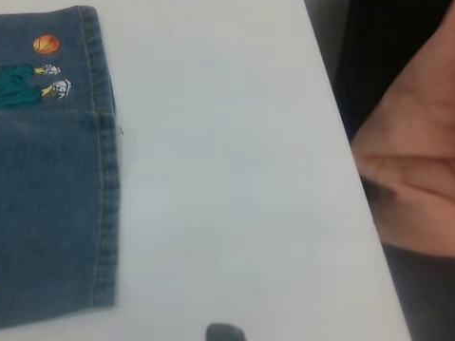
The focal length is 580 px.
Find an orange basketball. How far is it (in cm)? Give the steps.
Pixel: (45, 45)
Endpoints: (33, 44), (60, 44)
Span in the image = 60 - 33 = 27 px
Actual span ≈ 2.8 cm
Distance = focal length × actual span / span in the image = 580 × 2.8 / 27 = 60.1 cm
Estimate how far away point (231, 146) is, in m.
0.523
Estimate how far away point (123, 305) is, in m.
0.440
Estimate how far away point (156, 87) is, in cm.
56.6
